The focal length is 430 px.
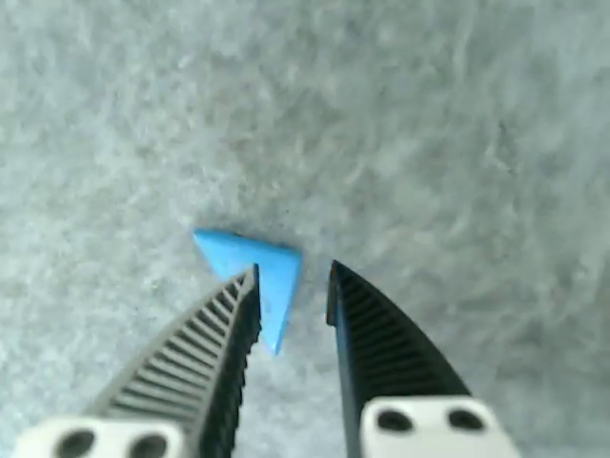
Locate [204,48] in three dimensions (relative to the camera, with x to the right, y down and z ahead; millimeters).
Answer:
(-25, -48, 119)

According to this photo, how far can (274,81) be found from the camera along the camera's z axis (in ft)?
0.39

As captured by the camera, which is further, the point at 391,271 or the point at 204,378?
the point at 391,271

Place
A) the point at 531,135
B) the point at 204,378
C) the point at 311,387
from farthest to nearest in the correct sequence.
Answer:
the point at 311,387 > the point at 531,135 > the point at 204,378

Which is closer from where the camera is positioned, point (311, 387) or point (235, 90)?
point (235, 90)

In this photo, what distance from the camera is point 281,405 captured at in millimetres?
145

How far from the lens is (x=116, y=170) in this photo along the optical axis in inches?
5.12

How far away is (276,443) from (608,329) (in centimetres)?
11.1

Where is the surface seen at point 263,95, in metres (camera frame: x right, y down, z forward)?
(-0.009, -0.036, 0.121)

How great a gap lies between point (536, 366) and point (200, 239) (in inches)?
4.36

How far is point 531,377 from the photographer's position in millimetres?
136

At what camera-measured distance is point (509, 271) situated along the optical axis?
0.13 meters

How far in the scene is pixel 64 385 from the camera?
149 millimetres

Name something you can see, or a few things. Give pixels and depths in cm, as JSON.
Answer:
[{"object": "small light-blue triangle", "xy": [270, 270], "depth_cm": 12.9}]

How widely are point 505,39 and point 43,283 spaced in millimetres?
152

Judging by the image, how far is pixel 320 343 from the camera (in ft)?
0.45

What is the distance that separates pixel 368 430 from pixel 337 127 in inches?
3.08

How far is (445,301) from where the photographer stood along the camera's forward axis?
0.13 m
